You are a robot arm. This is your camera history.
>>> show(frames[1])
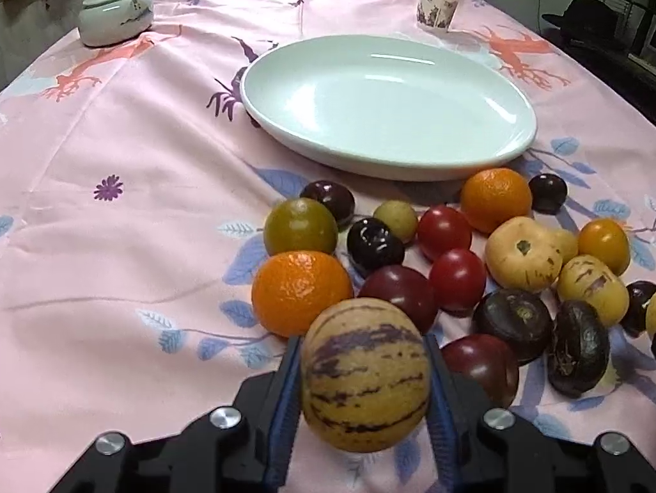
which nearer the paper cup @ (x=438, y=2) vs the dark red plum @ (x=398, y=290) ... the dark red plum
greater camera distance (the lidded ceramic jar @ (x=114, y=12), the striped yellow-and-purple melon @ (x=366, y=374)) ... the lidded ceramic jar
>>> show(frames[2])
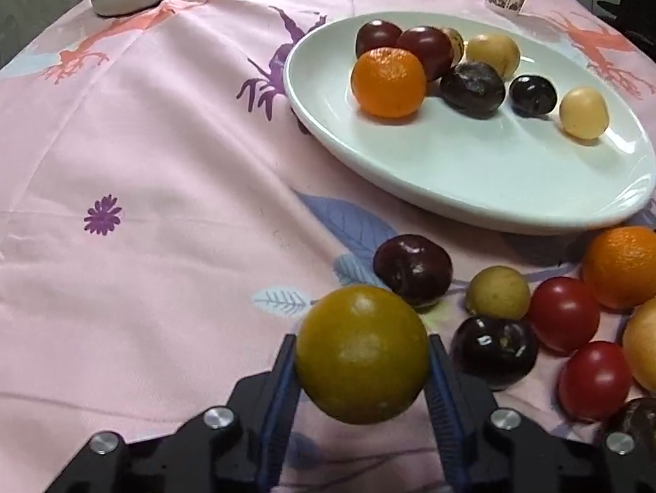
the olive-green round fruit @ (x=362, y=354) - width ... 1.4 inches
